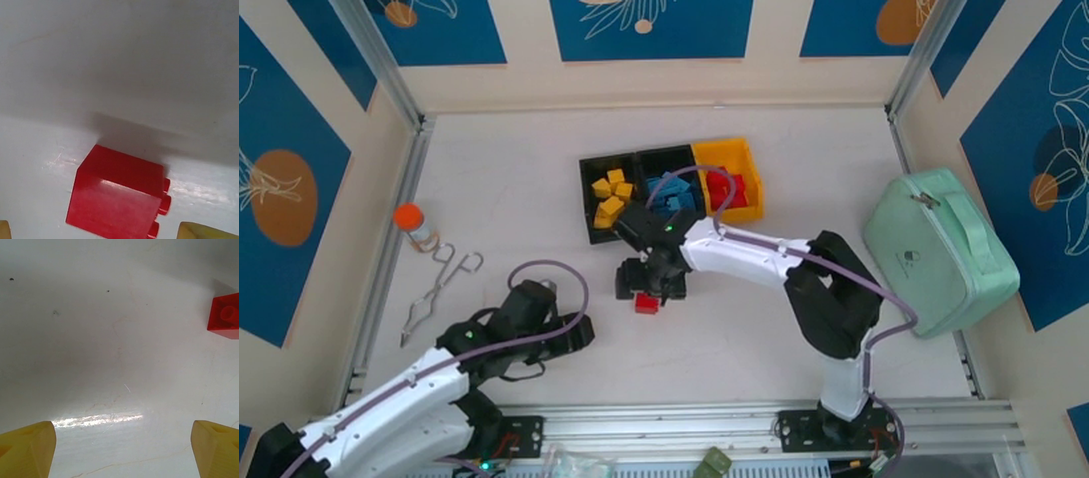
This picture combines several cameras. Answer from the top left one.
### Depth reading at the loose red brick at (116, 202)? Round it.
Around 11 cm.

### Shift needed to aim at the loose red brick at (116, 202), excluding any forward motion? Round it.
1 cm to the right, 0 cm up.

